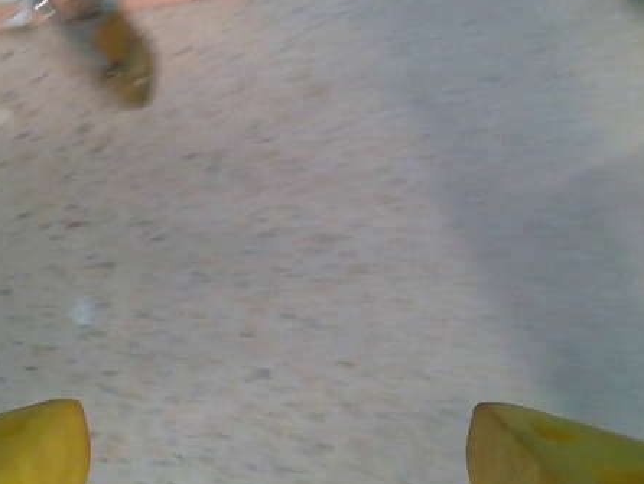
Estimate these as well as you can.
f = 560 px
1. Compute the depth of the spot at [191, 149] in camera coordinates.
The depth is 9.1 in.
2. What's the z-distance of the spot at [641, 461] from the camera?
The depth is 3.0 in.
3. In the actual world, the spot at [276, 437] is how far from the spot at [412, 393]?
Looks like 2.8 in.
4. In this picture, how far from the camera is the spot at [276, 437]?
Maybe 8.6 in.
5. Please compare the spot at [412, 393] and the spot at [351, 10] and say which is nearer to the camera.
That's the spot at [412, 393].
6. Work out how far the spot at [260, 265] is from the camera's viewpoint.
Looks like 9.2 in.
